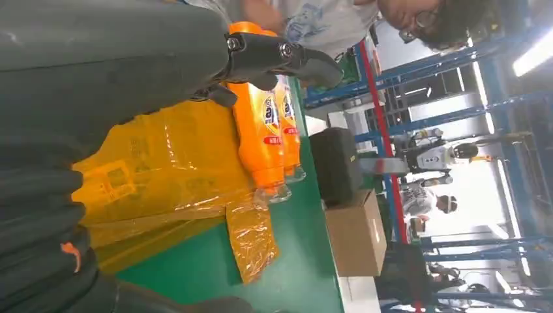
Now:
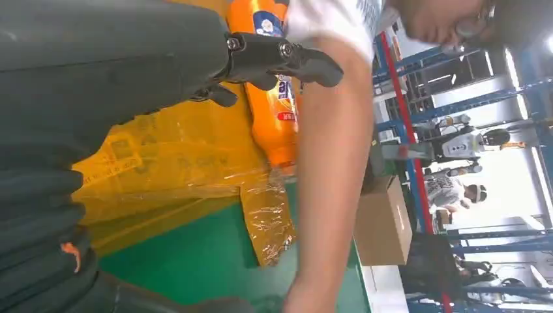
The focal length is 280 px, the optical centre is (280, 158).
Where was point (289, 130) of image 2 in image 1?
[275, 153]
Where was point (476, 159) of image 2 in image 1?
[447, 171]
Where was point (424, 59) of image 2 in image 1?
[401, 74]
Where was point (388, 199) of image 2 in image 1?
[365, 214]
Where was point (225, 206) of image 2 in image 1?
[212, 226]
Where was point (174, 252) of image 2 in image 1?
[163, 274]
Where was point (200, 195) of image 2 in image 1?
[189, 217]
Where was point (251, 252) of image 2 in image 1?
[235, 270]
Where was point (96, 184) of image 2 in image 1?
[95, 212]
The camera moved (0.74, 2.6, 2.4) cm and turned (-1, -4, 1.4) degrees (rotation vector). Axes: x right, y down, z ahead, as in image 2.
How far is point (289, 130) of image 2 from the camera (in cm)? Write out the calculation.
Match in image 1: (275, 153)
Lens distortion: small
With the camera's turn undone = (275, 153) rotated by (1, 4, -1.4) degrees = (294, 148)
Disparity in y = 148 - 130 = 18 px
Pixels from centre = 148 - 158 = -10 px
Depth = (focal length × move down - pixels from centre × move ahead) / disparity = (280 × 2.6 - (-10) × 2.4) / 18 = (728 - (-24)) / 18 = 752 / 18 = 41.8 cm
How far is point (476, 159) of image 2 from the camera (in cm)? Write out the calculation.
Match in image 1: (447, 171)
Lens distortion: small
With the camera's turn undone = (447, 171) rotated by (1, 4, -1.4) degrees = (475, 162)
Disparity in y = 162 - 159 = 3 px, too small to triangulate
Depth ≈ 271.5 cm
